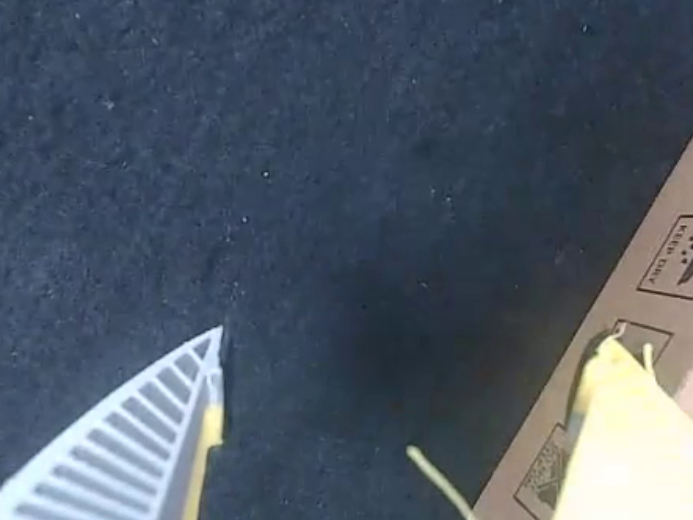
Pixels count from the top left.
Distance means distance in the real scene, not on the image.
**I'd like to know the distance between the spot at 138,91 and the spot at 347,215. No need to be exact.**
6cm.

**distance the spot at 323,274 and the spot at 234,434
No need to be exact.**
5cm.

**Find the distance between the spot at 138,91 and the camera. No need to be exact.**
17cm.

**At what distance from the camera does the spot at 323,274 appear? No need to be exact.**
18cm.

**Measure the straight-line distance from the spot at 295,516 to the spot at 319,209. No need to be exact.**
8cm.

